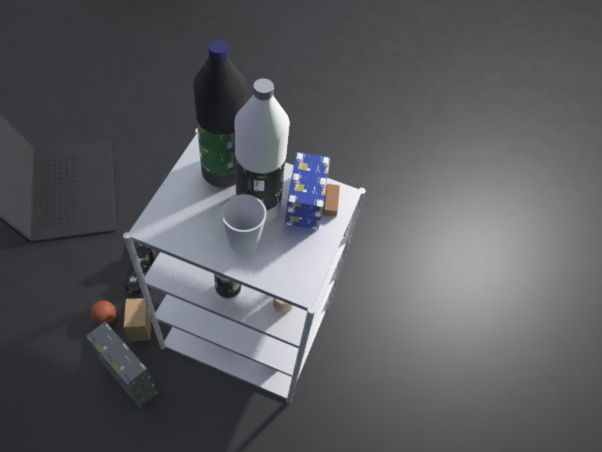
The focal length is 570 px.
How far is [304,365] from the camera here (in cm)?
152.8

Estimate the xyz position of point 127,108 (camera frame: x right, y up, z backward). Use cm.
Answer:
(-60.5, 40.8, -197.1)

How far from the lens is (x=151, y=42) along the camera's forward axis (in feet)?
7.096

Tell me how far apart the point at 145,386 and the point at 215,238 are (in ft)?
1.703

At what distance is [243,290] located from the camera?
1.210m

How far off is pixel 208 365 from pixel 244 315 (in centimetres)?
39.3

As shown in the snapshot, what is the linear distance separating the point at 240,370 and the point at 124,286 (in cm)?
40.0

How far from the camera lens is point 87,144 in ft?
6.087

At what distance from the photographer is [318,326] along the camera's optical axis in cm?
157.9

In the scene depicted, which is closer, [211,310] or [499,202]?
[211,310]

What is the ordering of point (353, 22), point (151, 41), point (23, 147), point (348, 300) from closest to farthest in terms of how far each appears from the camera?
point (348, 300) → point (23, 147) → point (151, 41) → point (353, 22)

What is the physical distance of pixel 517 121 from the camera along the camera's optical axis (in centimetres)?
210.5

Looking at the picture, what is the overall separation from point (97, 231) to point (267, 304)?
2.425 feet

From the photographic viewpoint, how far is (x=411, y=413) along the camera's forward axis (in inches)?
58.40

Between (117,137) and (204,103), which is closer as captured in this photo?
(204,103)

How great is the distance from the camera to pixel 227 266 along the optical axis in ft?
3.373

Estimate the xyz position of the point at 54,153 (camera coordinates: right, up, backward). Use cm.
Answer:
(-79.6, 23.2, -182.3)

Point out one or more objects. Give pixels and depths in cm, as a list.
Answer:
- bottle [218, 114]: 95.0 cm
- cup [244, 218]: 104.4 cm
- box [122, 363]: 129.5 cm
